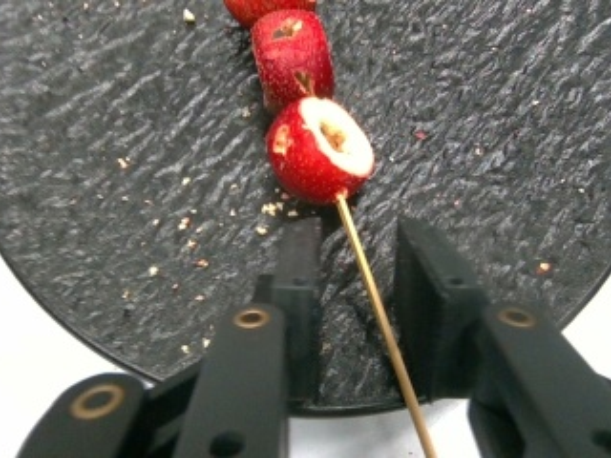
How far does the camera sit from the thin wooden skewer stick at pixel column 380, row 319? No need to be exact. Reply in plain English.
Looking through the camera, the thin wooden skewer stick at pixel column 380, row 319 is about 10 centimeters away.

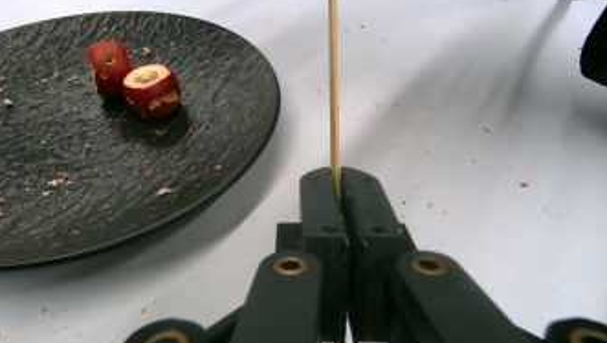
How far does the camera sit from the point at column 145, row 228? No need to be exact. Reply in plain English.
Looking through the camera, the point at column 145, row 228 is about 15 centimeters away.

